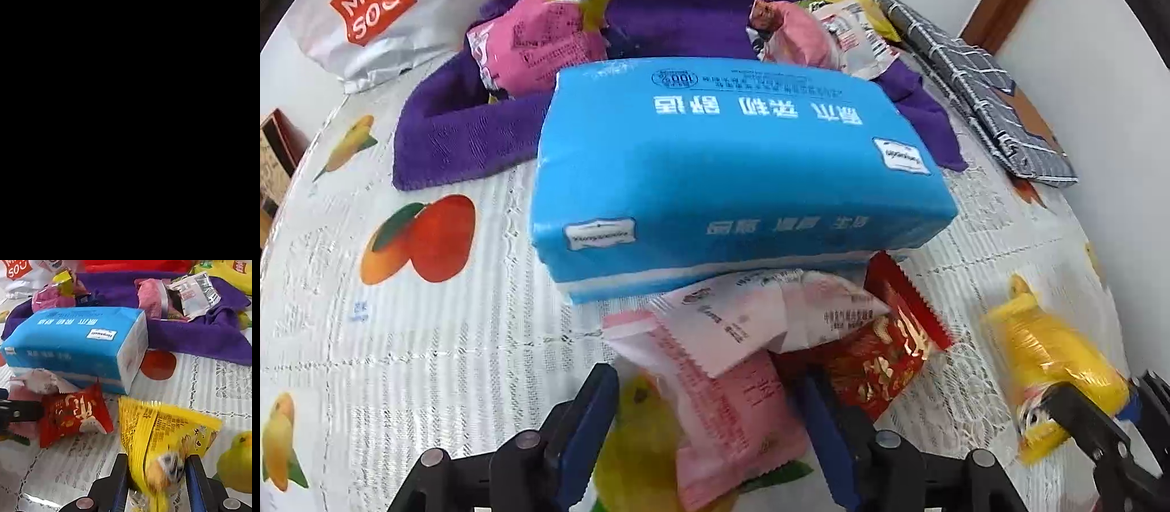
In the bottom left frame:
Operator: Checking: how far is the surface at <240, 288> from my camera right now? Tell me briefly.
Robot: 37.5cm.
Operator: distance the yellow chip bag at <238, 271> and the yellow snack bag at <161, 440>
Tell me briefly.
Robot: Somewhere around 42.9cm.
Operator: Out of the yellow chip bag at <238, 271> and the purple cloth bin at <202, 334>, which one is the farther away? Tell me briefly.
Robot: the yellow chip bag
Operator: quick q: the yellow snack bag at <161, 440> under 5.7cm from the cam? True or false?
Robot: False
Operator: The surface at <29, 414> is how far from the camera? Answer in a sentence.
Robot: Its depth is about 18.5cm.
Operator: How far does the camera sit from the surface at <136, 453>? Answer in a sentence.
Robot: The camera is 11.0cm from the surface at <136, 453>.
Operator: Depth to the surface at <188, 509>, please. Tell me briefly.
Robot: Roughly 13.5cm from the viewpoint.
